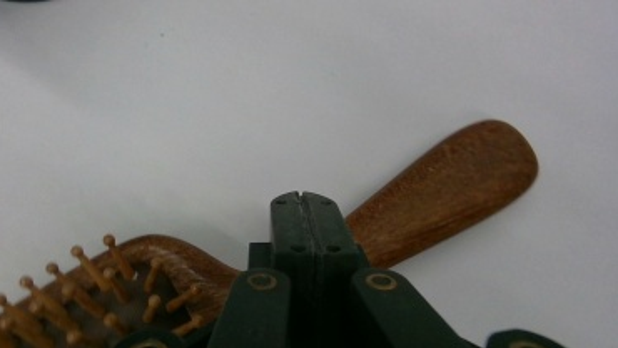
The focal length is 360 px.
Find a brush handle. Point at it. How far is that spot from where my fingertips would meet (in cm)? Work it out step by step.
Where the fingertips would meet: pixel (298, 221), depth ≈ 11.2 cm
Brush handle: pixel (475, 171), depth ≈ 12.3 cm
Forward = object depth - fingertip depth = 12.3 - 11.2 = 1.1 cm
Right of the fingertips ≈ 6.1 cm
Down from the fingertips ≈ -1.6 cm
Distance = √(forward² + right² + down²) = √(1.1² + 6.1² + (-1.6)²) = 6.4 cm
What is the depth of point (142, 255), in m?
0.121
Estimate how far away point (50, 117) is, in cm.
13.9
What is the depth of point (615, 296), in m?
0.126
